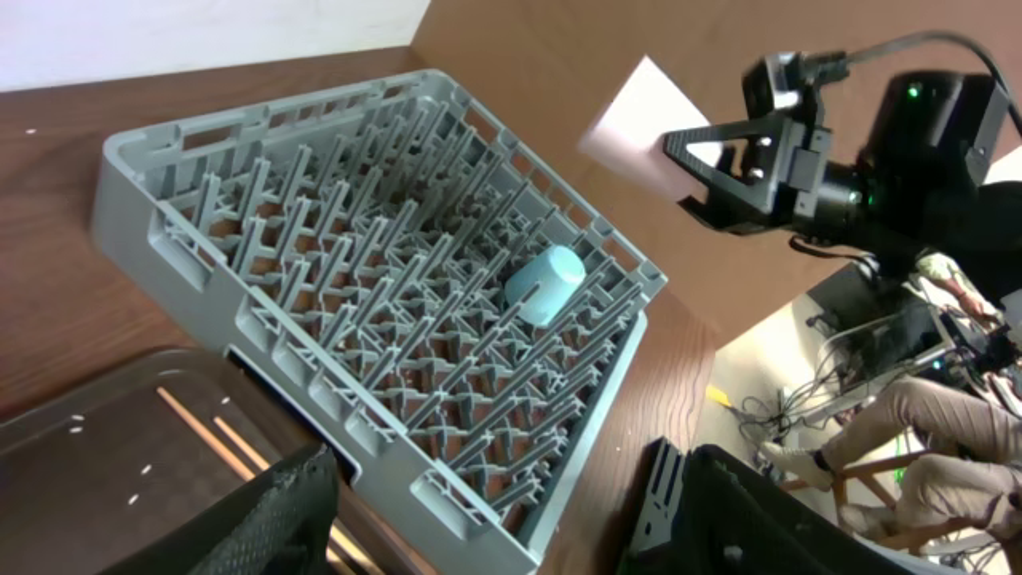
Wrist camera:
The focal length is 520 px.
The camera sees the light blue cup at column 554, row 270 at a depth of 60 cm.
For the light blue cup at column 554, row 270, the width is 6 cm.
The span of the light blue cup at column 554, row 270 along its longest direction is 9 cm.
